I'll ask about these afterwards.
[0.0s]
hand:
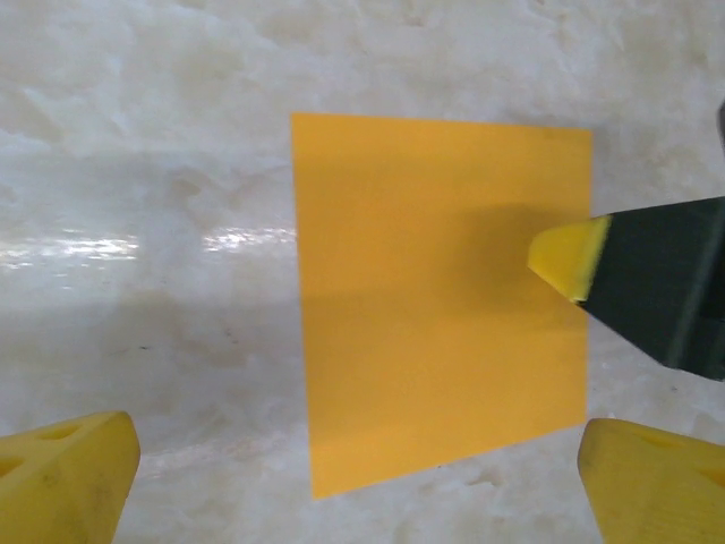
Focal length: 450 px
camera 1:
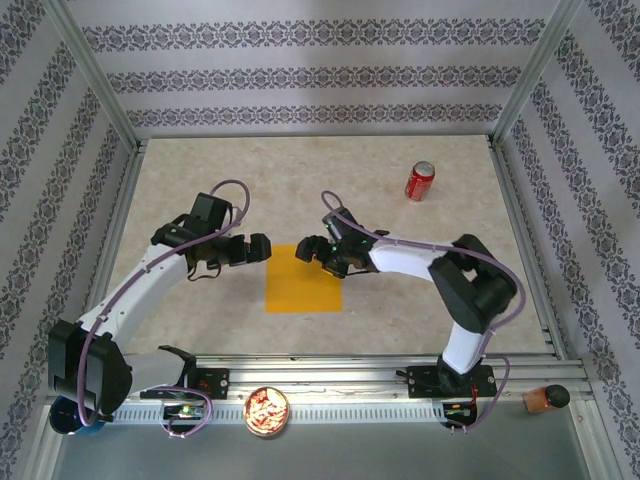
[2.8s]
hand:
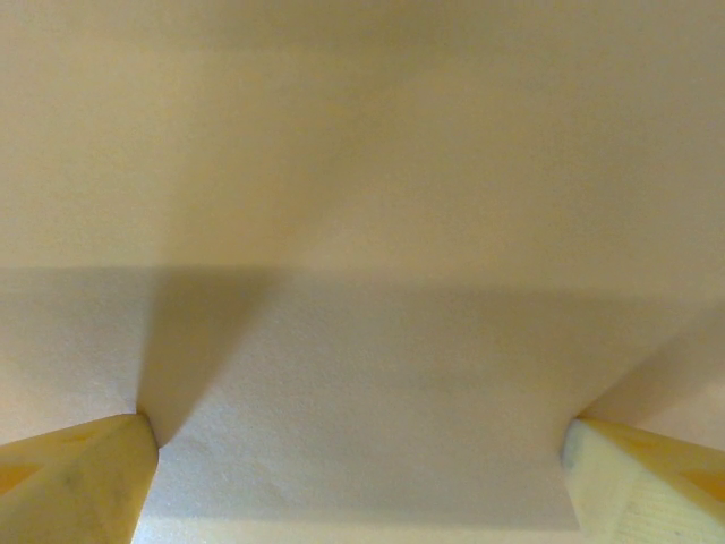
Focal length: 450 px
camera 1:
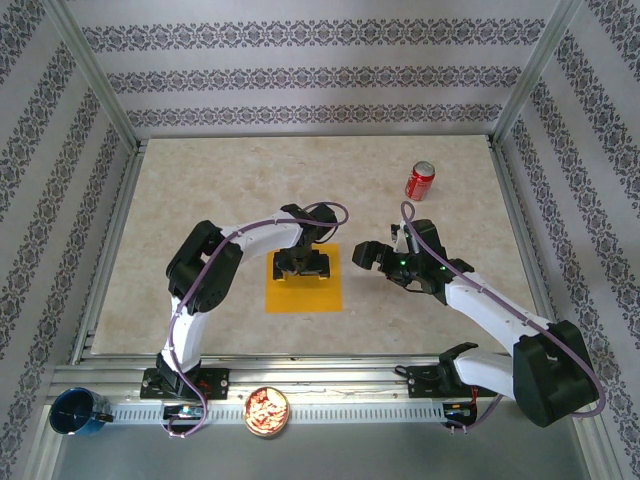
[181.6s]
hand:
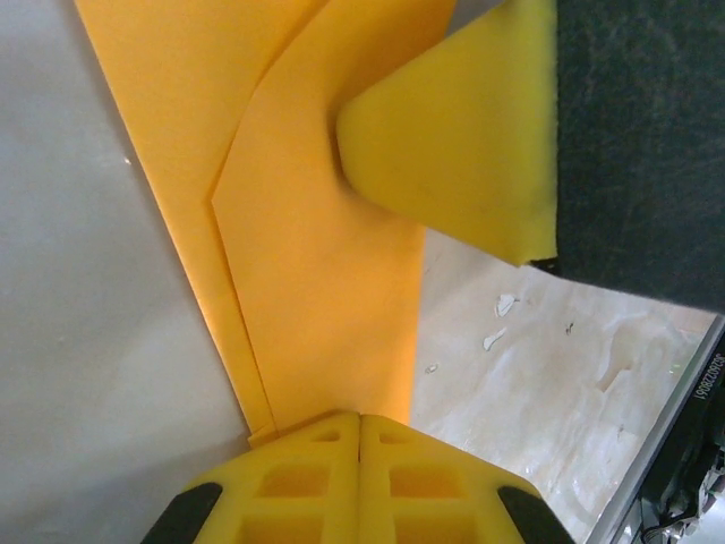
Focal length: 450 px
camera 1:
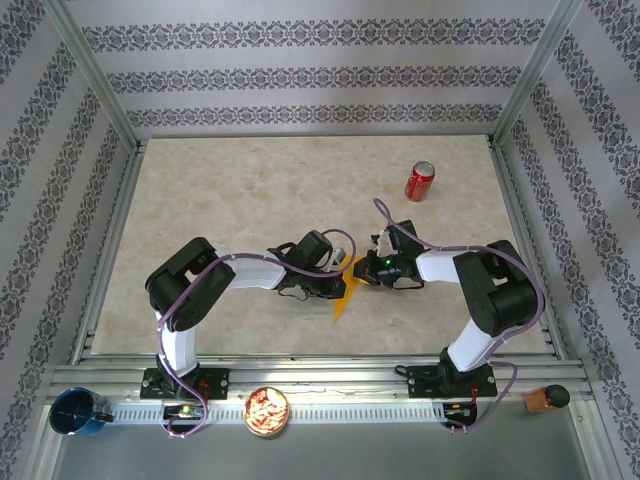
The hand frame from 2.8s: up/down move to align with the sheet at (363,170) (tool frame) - 6cm up
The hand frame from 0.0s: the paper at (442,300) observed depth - 25cm
